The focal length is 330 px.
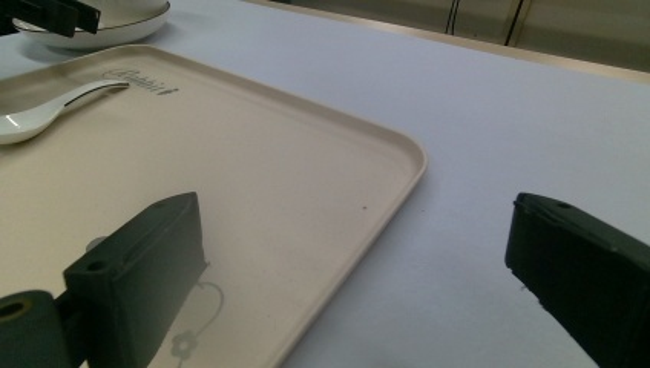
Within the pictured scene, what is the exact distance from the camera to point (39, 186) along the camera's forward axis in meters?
0.217

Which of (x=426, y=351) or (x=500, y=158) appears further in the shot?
(x=500, y=158)

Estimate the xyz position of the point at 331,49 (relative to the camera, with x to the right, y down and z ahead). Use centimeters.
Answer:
(0.9, -15.8, 39.2)

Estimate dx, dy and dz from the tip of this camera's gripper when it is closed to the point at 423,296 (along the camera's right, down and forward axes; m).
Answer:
(0.038, 0.047, 0.045)

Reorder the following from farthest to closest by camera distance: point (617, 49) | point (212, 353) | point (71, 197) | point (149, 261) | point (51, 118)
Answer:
point (617, 49) → point (51, 118) → point (71, 197) → point (212, 353) → point (149, 261)

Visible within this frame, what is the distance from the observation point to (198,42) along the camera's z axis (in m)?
0.418

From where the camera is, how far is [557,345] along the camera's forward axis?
140 millimetres

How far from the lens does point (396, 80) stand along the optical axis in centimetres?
33.0

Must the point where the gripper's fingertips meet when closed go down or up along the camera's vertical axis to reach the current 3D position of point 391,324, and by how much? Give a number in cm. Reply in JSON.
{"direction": "down", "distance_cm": 5.6}

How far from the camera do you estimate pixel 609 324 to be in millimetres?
67

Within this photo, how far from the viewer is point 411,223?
0.193 metres

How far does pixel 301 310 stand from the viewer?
0.497 feet

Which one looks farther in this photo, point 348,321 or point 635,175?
point 635,175

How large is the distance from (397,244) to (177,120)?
0.676 feet

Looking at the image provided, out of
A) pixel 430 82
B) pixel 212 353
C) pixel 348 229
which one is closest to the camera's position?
pixel 212 353

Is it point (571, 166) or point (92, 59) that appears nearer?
point (571, 166)

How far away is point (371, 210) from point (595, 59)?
135.6 cm

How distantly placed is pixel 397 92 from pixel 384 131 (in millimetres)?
84

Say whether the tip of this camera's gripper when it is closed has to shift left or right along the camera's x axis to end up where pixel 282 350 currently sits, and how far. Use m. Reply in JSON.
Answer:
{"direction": "left", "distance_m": 0.026}

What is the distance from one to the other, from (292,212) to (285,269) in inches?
1.54

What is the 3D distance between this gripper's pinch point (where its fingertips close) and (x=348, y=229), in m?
0.077

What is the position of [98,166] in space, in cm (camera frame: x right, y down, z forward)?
(-15.8, -1.2, 23.2)

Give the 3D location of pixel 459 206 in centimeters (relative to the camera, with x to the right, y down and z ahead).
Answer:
(8.2, 1.4, 20.2)

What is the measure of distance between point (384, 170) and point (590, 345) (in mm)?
160

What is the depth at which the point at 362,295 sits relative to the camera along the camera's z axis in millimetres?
159

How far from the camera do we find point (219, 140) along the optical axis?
25.4 centimetres

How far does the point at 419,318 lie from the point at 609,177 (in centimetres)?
17.5
